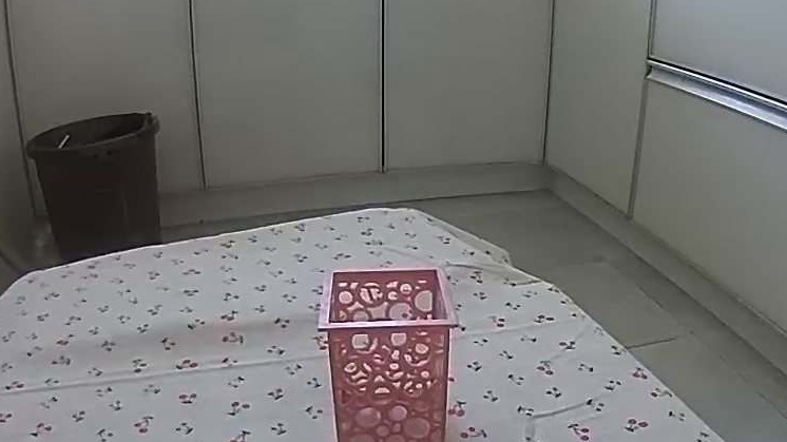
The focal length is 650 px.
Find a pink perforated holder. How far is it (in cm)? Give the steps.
Pixel: (386, 363)
Opposite edges: (328, 365), (449, 365)
Span in the image = 449 - 328 = 121 px
Physical span ≈ 7.0 cm
Depth = focal length × physical span / span in the image = 650 × 7.0 / 121 = 37.6 cm
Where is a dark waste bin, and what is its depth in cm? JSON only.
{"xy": [96, 184], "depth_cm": 102.7}
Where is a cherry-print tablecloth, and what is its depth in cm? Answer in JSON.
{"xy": [120, 410], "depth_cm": 44.4}
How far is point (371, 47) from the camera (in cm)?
133.7
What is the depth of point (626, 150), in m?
1.230
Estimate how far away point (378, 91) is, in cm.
138.8
